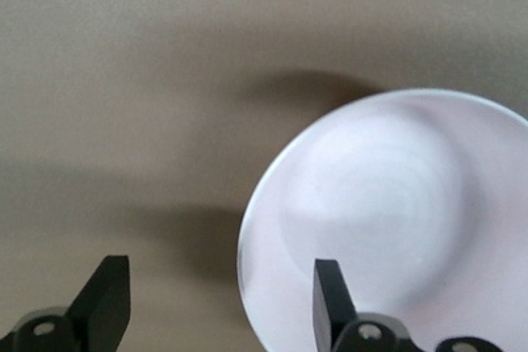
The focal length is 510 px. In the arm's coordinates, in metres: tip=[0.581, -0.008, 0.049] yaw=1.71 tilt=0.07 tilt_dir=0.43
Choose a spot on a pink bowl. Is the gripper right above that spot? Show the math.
Pink bowl: at (417, 230)
Where the gripper would land: (225, 238)
Gap right in the image ≈ 0.079 m
Gap up in the image ≈ 0.005 m
Image right, in the arm's axes = (cos(yaw), sin(yaw)) = (cos(1.71), sin(1.71)) = (-0.139, 0.990)
Image up, in the arm's axes = (-sin(yaw), cos(yaw)) = (-0.990, -0.139)
Move = gap right × image right + gap up × image up = 0.079 × (-0.139, 0.990) + 0.005 × (-0.990, -0.139) = (-0.016, 0.078) m
Target = tip + move = (0.581, -0.008) + (-0.016, 0.078) = (0.565, 0.070) m
Length of the move = √((-0.016)² + 0.078²) = 0.080 m
Lined up (within 0.02 m)? 0.080 ≥ 0.02, so no
